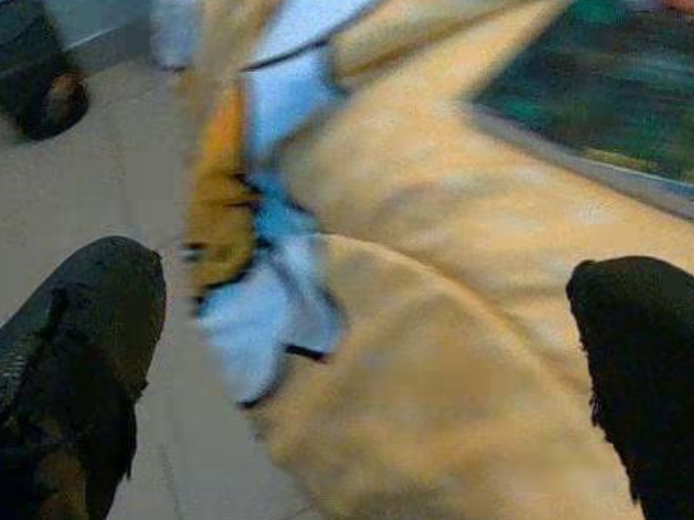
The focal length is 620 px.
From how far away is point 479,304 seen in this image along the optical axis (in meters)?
0.23

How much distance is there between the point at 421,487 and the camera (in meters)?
0.23

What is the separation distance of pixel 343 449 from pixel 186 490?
635mm

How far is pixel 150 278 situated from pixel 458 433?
5.92 inches

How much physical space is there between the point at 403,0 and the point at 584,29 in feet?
0.29

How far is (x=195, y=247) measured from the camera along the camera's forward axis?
0.36 m

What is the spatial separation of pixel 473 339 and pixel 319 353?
0.09 m

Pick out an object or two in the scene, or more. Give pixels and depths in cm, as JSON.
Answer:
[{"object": "book", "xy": [656, 87], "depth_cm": 23.5}]

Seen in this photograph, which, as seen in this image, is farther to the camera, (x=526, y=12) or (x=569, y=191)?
(x=526, y=12)

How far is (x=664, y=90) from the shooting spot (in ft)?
0.77

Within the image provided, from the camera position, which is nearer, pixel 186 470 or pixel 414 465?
pixel 414 465

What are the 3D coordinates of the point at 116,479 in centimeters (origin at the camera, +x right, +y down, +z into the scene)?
(-2.9, 2.8, 7.8)

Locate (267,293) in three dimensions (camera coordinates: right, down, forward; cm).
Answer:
(-4.3, 1.8, 33.1)

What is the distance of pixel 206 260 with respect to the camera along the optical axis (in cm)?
36.3

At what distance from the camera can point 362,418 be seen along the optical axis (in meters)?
0.26

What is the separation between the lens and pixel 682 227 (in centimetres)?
20.2

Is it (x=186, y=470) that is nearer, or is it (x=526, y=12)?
(x=526, y=12)

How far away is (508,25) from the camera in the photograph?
0.29 meters
